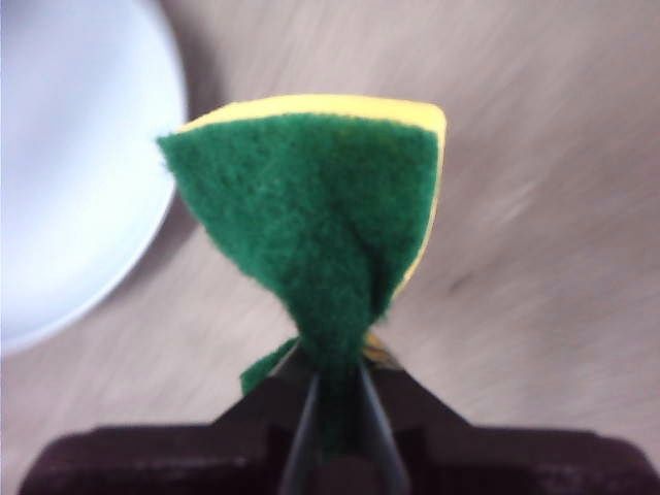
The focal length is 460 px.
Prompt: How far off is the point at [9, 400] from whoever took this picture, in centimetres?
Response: Approximately 21.5 centimetres.

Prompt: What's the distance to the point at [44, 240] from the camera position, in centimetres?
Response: Approximately 21.7 centimetres.

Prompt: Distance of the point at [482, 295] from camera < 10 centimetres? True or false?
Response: False.

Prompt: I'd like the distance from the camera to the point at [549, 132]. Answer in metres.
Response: Approximately 0.218 metres.

